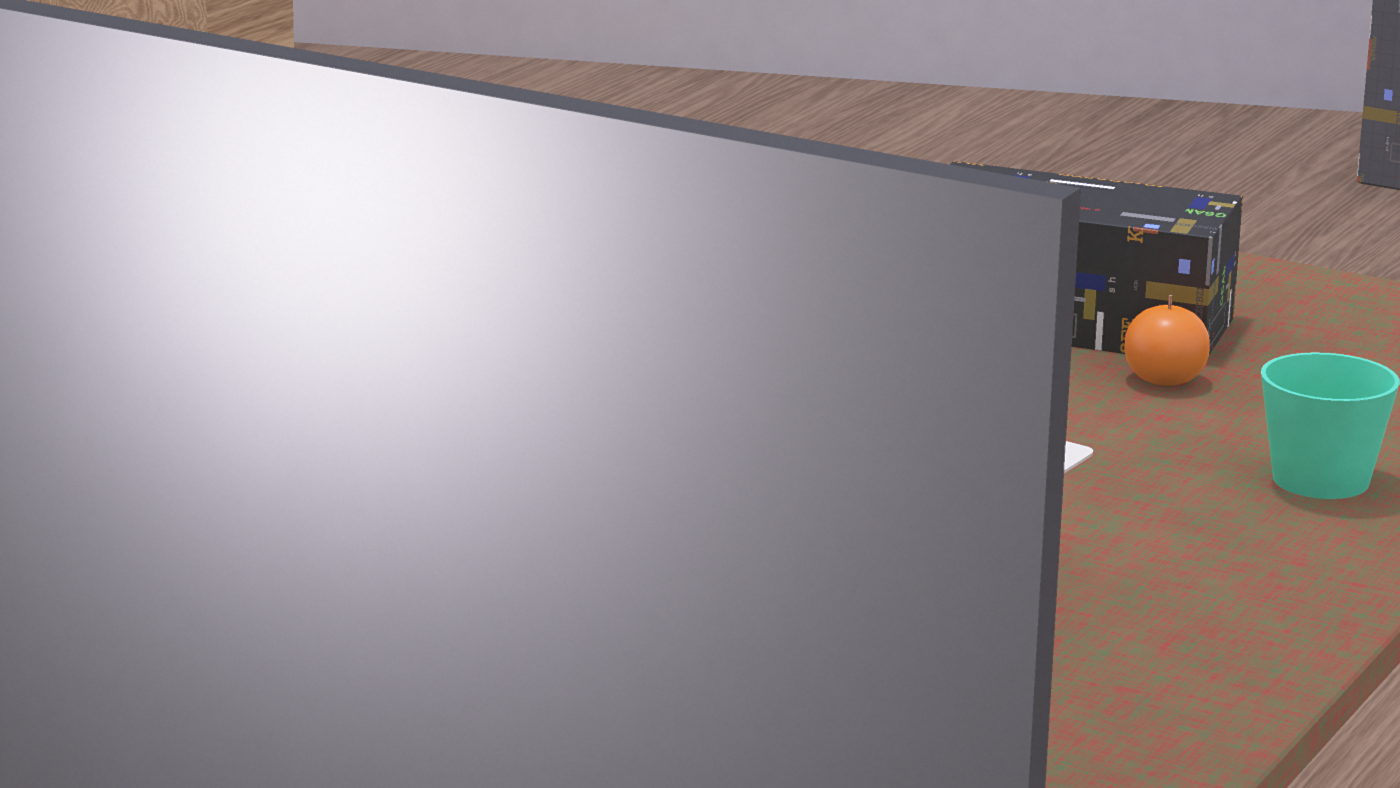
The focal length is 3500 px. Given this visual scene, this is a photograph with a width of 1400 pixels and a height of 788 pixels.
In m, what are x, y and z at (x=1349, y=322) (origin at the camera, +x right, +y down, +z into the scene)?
(0.496, -0.055, 2.672)

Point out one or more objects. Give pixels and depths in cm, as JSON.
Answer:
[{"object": "cup", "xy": [1326, 421], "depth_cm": 231.0}]

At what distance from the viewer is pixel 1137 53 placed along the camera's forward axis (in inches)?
216.34

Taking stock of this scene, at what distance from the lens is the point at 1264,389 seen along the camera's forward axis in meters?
2.342

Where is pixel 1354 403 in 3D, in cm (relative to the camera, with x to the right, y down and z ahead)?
(43.1, 0.6, 230.3)

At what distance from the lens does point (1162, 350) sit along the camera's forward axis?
250.4 cm

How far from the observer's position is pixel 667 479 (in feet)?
5.434

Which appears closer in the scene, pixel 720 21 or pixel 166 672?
pixel 166 672

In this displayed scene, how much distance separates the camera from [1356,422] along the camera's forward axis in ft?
7.584

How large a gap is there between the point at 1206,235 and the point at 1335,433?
10.90 inches

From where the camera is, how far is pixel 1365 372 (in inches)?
93.45

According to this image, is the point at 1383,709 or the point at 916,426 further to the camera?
the point at 1383,709

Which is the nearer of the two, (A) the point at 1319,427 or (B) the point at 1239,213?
(A) the point at 1319,427

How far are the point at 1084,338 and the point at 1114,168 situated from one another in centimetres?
259.5

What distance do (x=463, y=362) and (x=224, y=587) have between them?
0.215 m

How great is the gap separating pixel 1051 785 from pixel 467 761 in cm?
35.8

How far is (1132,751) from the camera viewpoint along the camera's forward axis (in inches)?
78.13

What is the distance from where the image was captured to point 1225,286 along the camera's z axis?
8.599 ft
